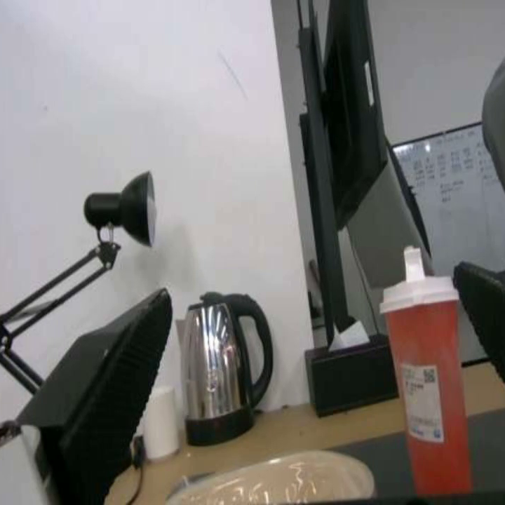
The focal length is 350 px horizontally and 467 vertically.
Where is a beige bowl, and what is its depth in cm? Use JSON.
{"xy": [318, 475], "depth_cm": 37.1}
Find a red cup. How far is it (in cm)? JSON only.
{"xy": [419, 307], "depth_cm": 35.1}
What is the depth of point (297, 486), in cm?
37.5
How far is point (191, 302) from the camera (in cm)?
88.8
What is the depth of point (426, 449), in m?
0.359
